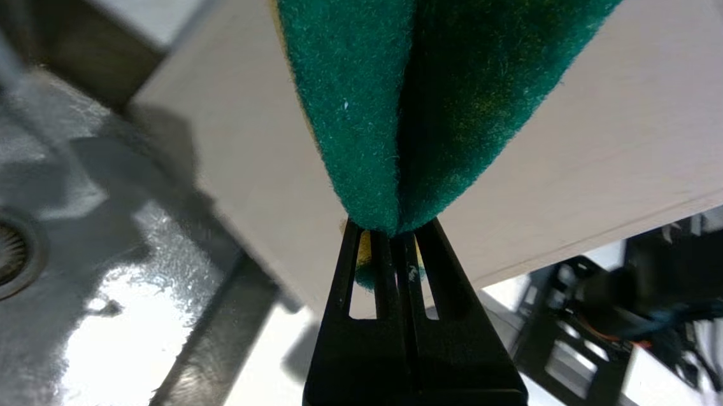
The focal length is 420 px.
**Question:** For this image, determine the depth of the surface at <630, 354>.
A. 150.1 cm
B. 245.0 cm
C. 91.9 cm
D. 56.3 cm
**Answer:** D

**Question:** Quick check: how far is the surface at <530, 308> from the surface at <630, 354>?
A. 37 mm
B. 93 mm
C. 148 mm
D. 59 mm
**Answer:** C

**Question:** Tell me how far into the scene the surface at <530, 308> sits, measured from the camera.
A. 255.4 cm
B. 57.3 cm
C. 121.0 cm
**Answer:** B

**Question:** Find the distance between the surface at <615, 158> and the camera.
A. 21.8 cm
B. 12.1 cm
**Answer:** A

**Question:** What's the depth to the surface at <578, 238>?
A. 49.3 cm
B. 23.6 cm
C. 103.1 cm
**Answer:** B

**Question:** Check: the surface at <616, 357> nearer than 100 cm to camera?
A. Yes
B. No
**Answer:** A

